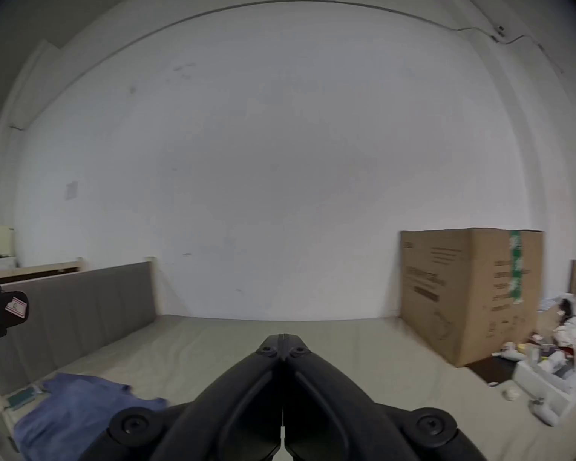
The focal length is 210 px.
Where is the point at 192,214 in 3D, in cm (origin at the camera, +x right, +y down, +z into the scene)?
(-56.8, -10.3, 119.8)

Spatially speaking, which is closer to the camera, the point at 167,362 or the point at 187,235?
the point at 167,362

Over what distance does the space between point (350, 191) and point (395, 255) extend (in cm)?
44.3

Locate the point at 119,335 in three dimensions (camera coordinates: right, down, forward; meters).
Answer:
(-0.849, 0.507, 0.763)

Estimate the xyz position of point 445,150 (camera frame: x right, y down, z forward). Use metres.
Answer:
(1.044, -0.552, 1.122)

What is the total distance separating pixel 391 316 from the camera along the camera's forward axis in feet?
3.560

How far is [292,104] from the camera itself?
3.903ft

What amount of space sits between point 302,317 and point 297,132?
1.062 m

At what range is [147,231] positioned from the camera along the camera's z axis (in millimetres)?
1210

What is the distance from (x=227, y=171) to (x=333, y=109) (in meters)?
0.743

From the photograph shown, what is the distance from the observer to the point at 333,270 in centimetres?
114.0

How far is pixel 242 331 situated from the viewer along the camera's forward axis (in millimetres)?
962

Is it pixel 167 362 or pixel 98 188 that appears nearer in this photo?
pixel 167 362

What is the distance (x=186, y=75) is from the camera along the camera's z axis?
1.248 metres

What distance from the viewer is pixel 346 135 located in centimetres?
116.5

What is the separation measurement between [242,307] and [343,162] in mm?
1009

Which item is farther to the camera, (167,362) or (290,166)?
(290,166)

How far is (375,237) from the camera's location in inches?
44.66

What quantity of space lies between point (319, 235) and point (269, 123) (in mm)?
725

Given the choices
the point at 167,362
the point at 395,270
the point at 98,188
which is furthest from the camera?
the point at 98,188

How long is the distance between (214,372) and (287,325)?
0.518 meters

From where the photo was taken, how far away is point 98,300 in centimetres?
68.8

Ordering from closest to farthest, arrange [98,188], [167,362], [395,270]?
[167,362], [395,270], [98,188]
